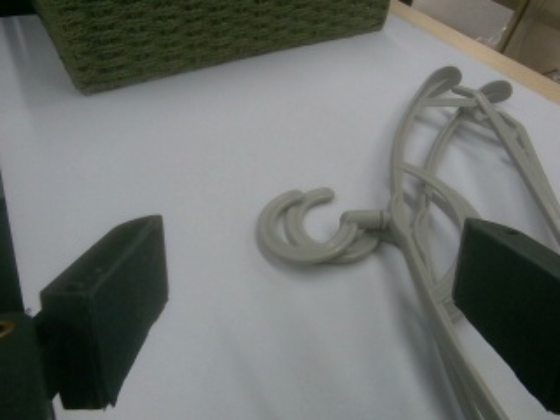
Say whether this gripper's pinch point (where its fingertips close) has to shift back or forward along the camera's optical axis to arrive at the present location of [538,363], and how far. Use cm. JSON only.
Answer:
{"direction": "back", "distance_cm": 3.8}

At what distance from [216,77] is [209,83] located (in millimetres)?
12

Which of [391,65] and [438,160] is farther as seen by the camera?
[391,65]

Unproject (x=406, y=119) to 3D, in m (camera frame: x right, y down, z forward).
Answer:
(0.111, -0.079, 0.333)

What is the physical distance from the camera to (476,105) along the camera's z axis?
33.8 cm

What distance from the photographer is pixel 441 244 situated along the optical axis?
0.261 meters

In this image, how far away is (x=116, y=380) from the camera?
73mm

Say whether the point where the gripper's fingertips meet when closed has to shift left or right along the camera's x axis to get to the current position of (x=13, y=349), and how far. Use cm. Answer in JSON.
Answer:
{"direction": "left", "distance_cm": 4.8}

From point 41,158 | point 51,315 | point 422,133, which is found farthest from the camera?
point 422,133

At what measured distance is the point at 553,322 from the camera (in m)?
0.071

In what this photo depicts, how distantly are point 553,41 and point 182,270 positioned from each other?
2125 millimetres

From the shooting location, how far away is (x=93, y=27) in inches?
12.26

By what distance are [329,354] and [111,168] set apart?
204 millimetres

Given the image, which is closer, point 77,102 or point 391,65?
point 77,102

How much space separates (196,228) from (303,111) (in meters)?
0.165

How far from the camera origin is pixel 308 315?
21.8 centimetres

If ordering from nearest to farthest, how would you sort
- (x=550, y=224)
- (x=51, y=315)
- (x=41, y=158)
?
(x=51, y=315) < (x=550, y=224) < (x=41, y=158)

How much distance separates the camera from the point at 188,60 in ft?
1.232

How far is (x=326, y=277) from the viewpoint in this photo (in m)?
0.236

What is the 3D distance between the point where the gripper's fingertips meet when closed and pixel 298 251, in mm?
127

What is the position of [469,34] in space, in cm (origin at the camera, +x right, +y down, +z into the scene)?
(106.4, -98.7, 212.9)

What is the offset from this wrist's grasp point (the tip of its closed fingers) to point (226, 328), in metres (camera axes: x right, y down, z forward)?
(-0.037, 0.059, 0.097)

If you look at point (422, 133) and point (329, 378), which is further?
point (422, 133)

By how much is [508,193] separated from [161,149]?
10.91 inches

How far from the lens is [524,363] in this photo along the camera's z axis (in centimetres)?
7.8

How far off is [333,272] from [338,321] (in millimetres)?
33

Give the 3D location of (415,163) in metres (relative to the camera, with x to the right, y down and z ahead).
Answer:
(0.113, -0.039, 0.317)
